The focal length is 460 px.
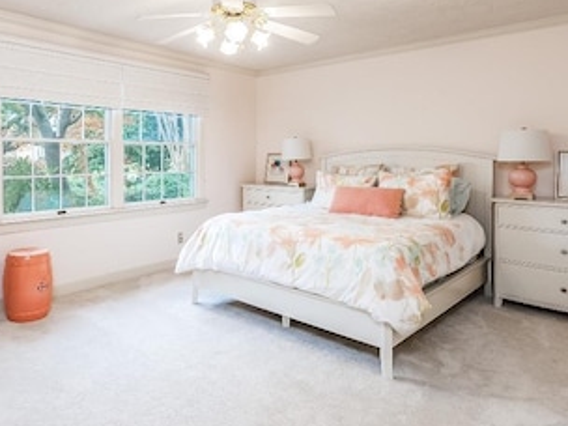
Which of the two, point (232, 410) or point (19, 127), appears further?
point (19, 127)

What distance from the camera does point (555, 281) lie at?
409 centimetres

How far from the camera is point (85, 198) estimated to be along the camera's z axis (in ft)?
13.2

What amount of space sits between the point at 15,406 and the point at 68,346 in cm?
72

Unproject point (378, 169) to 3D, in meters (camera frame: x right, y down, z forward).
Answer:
(0.85, -0.46, 4.86)

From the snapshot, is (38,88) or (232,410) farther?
(38,88)

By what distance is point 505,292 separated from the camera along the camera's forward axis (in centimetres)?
428

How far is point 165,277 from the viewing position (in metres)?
4.59

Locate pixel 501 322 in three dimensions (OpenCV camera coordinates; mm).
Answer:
(1512, 780, 3943)

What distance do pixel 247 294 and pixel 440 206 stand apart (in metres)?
1.83

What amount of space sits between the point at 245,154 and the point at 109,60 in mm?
2297

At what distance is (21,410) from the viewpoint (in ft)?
6.96

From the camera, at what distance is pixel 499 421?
8.29 feet

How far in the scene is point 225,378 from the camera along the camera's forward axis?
267cm

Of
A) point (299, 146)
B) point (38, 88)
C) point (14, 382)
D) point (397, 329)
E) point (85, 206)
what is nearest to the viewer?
point (14, 382)

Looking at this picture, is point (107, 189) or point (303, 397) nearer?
point (303, 397)

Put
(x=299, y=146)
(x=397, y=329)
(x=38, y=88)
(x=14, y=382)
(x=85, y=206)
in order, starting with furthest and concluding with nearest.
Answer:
(x=299, y=146)
(x=85, y=206)
(x=38, y=88)
(x=397, y=329)
(x=14, y=382)

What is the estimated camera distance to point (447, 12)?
152 inches

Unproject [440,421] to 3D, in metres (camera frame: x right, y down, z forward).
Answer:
(0.68, 0.96, 2.48)

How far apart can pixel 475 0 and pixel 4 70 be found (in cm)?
357

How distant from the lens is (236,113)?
5659 millimetres

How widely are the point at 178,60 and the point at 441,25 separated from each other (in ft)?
8.16

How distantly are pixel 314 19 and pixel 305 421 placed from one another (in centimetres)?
297
